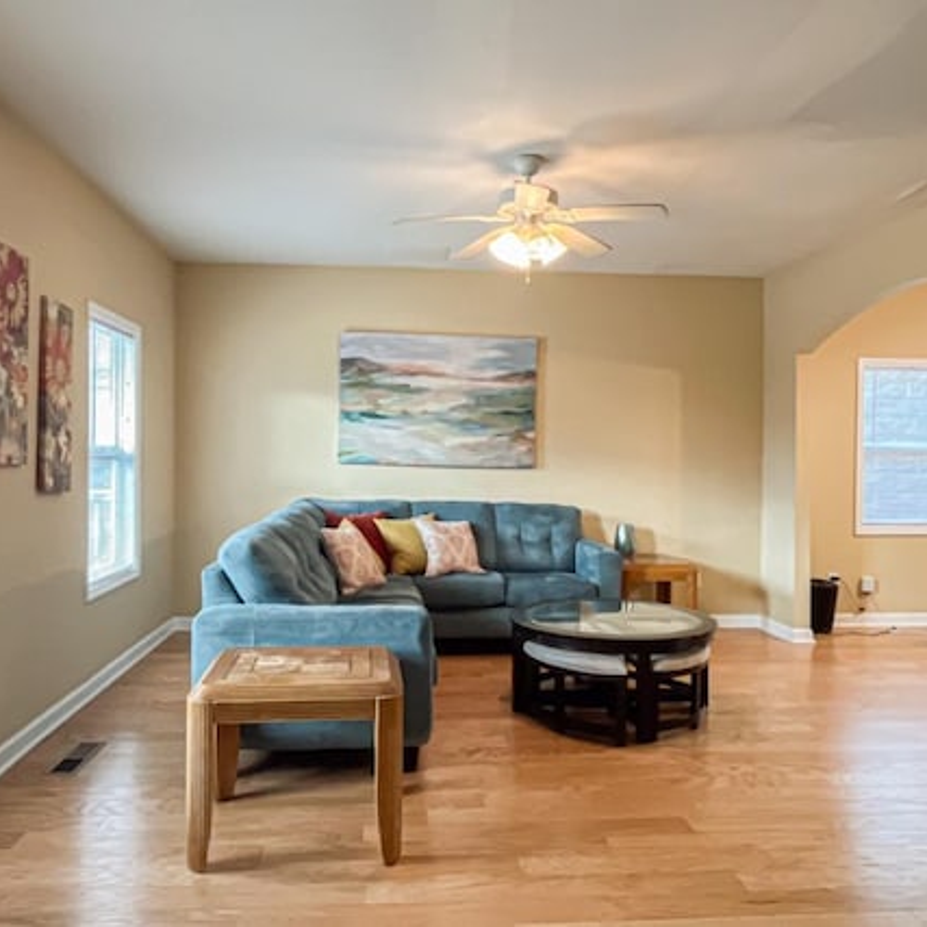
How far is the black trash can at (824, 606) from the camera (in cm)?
548.4
